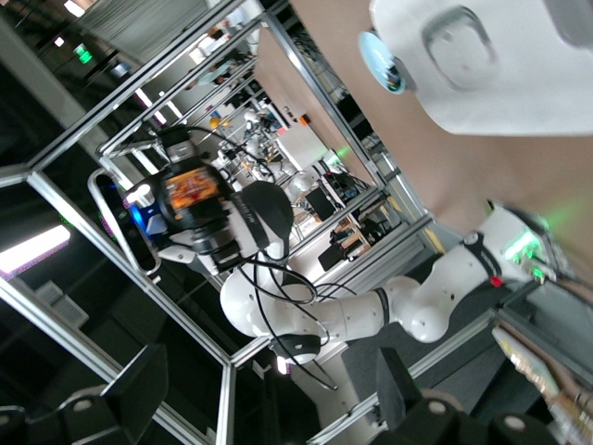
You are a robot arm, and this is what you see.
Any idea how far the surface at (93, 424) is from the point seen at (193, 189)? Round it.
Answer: ~29 cm
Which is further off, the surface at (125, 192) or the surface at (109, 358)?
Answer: the surface at (109, 358)
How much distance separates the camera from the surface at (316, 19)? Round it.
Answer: ~123 cm
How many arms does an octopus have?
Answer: An octopus has eight arms.
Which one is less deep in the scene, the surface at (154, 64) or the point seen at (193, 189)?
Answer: the point seen at (193, 189)
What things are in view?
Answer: Robot arm, metal frame, cables, gripper fingers, table, white object, lights
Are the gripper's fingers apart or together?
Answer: The gripper's fingers are apart.
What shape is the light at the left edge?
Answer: Long and rectangular
